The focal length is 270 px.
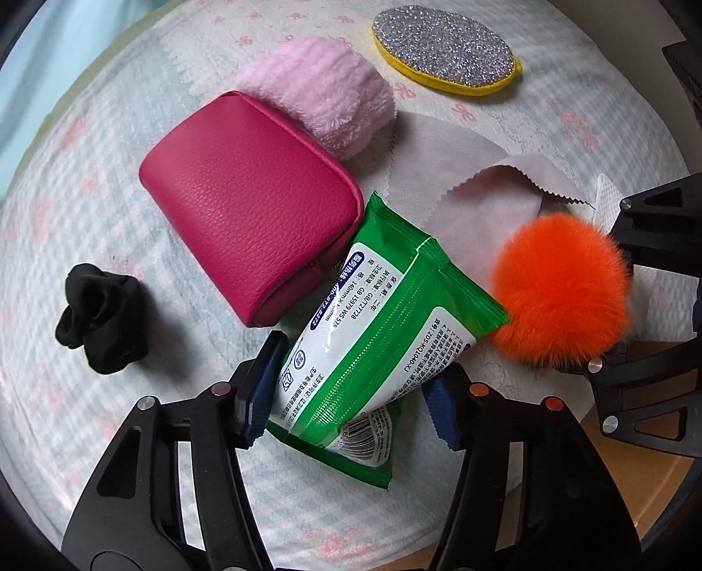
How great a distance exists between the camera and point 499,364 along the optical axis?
11.6cm

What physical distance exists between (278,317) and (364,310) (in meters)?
0.037

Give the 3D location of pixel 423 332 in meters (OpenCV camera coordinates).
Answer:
(0.020, 0.017, 0.072)

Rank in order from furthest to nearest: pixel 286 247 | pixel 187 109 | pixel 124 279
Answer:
1. pixel 187 109
2. pixel 124 279
3. pixel 286 247

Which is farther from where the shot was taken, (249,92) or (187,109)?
(187,109)

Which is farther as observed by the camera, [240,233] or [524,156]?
[524,156]

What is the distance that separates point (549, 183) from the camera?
111 millimetres

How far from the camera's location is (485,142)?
0.417 feet

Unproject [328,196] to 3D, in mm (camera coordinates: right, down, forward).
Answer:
(-7, -23, 84)

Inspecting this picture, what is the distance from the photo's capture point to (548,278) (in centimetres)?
8.2

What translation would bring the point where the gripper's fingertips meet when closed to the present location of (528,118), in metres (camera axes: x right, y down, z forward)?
(0.119, -0.135, 0.001)

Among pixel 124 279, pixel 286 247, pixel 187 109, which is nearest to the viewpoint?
pixel 286 247

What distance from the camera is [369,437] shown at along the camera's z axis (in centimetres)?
7.3

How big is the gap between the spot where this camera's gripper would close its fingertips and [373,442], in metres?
0.060

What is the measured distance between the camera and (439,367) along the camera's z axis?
0.076 m

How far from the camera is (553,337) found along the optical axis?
76 mm

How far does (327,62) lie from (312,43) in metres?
0.017

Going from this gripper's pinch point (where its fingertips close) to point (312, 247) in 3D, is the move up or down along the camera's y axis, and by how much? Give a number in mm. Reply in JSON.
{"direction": "up", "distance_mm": 41}

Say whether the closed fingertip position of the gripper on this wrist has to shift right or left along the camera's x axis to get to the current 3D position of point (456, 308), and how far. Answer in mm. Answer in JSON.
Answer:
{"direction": "right", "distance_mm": 31}

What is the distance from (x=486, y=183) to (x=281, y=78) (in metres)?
0.107

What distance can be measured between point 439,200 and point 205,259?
4.10 inches

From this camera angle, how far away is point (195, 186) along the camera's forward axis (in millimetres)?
83

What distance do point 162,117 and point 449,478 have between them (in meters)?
0.283

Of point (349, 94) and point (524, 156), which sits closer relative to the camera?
point (349, 94)

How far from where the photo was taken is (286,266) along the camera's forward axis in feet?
0.264

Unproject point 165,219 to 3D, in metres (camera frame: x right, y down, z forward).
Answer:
(-0.101, -0.027, 0.120)
